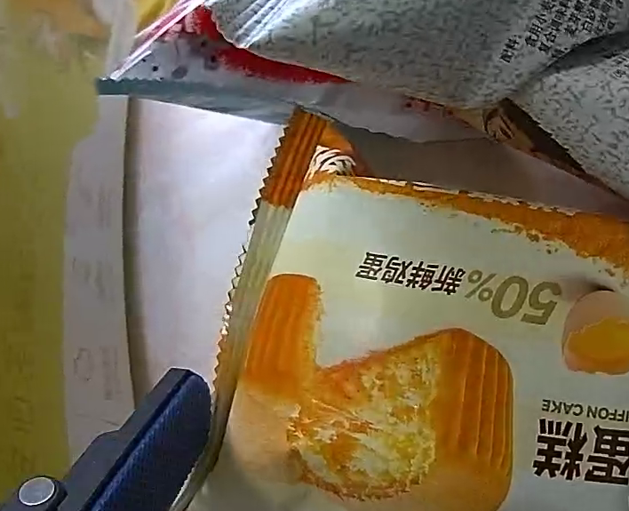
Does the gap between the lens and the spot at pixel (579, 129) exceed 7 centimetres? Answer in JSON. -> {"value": true}
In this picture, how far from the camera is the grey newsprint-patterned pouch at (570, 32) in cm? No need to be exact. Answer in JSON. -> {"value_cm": 10}
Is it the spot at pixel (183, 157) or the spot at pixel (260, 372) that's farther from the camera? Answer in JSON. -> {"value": "spot at pixel (183, 157)"}
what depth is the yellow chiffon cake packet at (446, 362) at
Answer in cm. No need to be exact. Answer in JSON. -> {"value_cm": 10}
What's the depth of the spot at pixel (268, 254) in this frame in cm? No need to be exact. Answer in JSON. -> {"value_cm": 13}
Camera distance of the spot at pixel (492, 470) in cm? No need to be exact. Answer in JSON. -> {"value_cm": 10}
